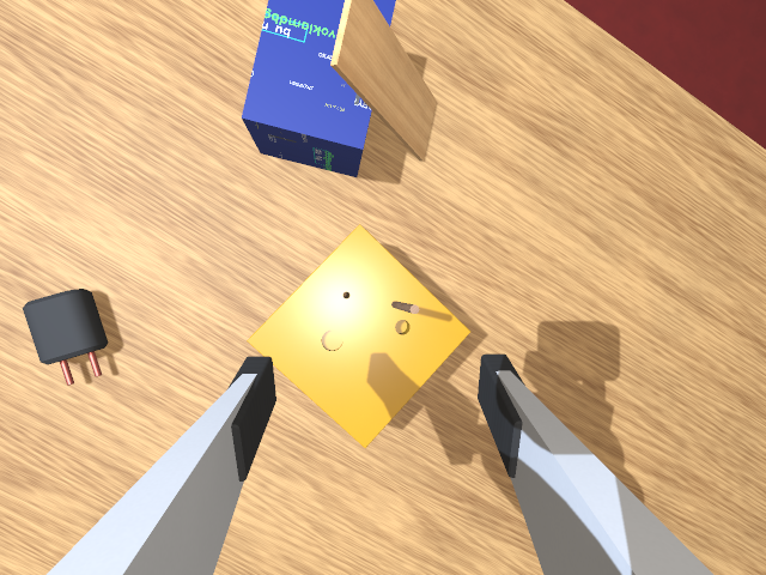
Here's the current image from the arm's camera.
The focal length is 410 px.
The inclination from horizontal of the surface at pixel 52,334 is 0 degrees.
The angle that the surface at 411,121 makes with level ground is 56 degrees.
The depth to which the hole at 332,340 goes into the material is 0.4 cm.
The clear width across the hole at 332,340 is 1.3 cm.
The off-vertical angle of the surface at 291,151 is 0 degrees.
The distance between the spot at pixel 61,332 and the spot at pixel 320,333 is 17.9 cm.
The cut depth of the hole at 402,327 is 1.1 cm.
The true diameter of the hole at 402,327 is 1.0 cm.
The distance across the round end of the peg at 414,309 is 0.4 cm.
